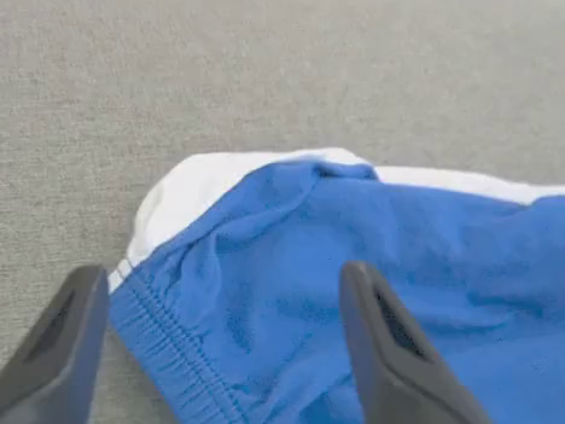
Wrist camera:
> How far is the surface at 431,373 from where the picture was taken? Report lengths in cm. No need to be exact.
8
> How far away does the surface at 510,277 sit from the point where this was shot? Report lengths in cm. No need to be exact.
23
> Give me the depth of the surface at 355,301. Report lengths in cm. No need to be exact.
10
